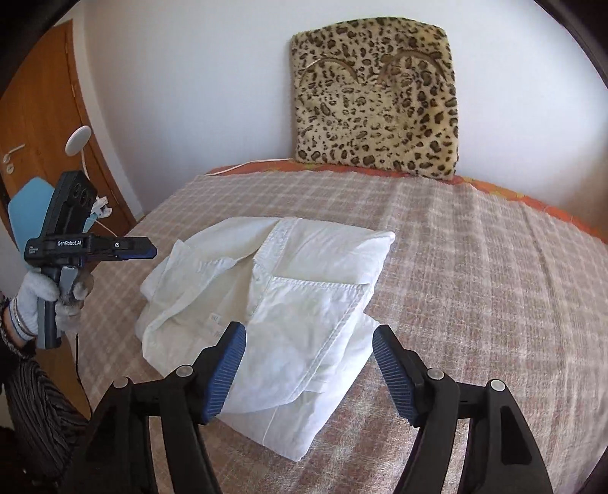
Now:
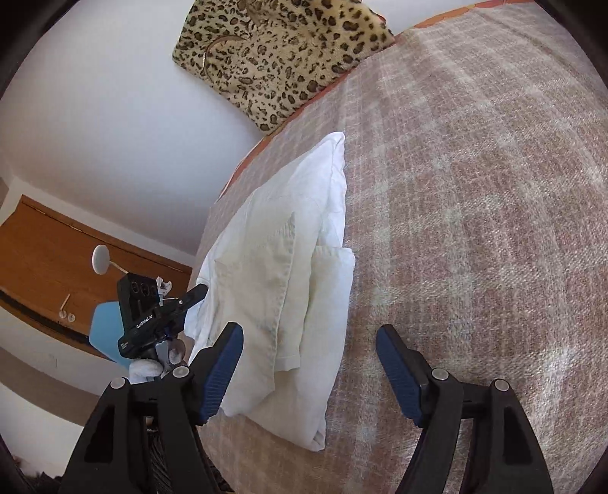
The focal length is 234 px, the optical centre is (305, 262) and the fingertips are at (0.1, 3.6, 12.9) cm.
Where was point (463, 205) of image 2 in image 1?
[448, 335]
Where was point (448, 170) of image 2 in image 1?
[448, 310]
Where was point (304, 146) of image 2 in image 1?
[340, 207]
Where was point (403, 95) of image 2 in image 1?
[441, 236]
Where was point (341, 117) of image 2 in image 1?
[387, 213]
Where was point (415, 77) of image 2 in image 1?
[454, 228]
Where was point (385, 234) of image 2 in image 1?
[394, 325]
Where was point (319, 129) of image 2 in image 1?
[361, 204]
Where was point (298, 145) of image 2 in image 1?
[333, 200]
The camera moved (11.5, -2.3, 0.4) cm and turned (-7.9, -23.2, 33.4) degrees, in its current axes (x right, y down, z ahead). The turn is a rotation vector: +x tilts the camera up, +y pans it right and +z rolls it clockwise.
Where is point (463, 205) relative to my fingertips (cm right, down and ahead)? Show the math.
Match in image 1: (448, 335)
Lens distortion: too large to triangulate
Depth by eye ≈ 11.2 cm
Right of the camera ≈ 9.3 cm
Down from the camera ≈ -3.3 cm
Offset = (right, down, depth) − fingertips = (9.3, -3.3, 11.2) − (0.1, 3.6, 12.9) = (9.2, -6.9, -1.7) cm
Would the fingertips close on that exact spot? no
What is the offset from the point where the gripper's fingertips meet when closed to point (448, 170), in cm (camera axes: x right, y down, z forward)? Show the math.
Match in image 1: (448, 310)
Lens distortion: too large to triangulate
Depth by eye ≈ 12.6 cm
Right of the camera ≈ 9.5 cm
Down from the camera ≈ -6.1 cm
Offset = (right, down, depth) − fingertips = (9.5, -6.1, 12.6) − (0.1, 3.6, 12.9) = (9.4, -9.7, -0.3) cm
Would the fingertips close on that exact spot? no
